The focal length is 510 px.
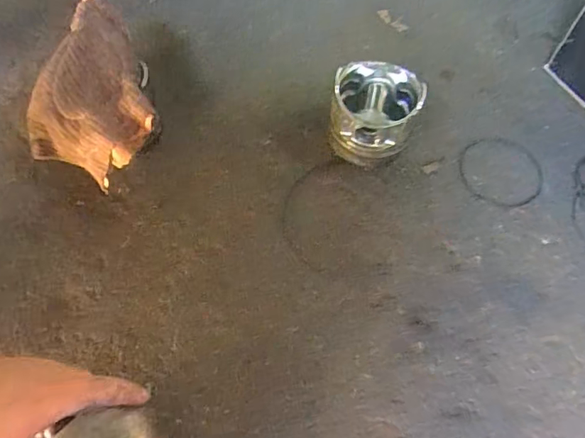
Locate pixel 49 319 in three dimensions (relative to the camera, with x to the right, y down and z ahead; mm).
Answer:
(-235, 97, 491)

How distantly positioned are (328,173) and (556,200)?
25.8 centimetres

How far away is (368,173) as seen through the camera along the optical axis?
0.579 metres

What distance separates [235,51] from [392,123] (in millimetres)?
281

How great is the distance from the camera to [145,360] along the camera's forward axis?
476 millimetres

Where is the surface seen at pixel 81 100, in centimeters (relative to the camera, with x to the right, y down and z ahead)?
(-21.1, -11.8, 50.6)

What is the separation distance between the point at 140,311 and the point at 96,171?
15.2cm

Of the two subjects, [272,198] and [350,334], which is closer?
[350,334]

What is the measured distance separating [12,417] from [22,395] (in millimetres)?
14

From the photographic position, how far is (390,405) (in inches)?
18.29

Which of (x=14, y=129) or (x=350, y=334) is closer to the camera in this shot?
(x=350, y=334)

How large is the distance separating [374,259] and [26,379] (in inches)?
13.08

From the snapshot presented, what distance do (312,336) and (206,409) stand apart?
119 mm

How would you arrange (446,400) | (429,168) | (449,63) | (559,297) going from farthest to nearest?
(449,63), (429,168), (559,297), (446,400)

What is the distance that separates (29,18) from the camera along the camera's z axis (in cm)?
69.8

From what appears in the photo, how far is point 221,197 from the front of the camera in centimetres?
56.6

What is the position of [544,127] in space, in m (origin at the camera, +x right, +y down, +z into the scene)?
(0.307, -0.112, 0.618)

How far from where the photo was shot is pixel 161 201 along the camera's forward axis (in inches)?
22.15

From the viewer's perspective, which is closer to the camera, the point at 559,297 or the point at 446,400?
the point at 446,400

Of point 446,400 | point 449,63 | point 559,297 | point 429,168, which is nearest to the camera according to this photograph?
point 446,400

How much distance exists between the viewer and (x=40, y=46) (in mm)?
667

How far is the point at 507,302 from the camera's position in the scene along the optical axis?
513 mm

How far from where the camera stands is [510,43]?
686 millimetres
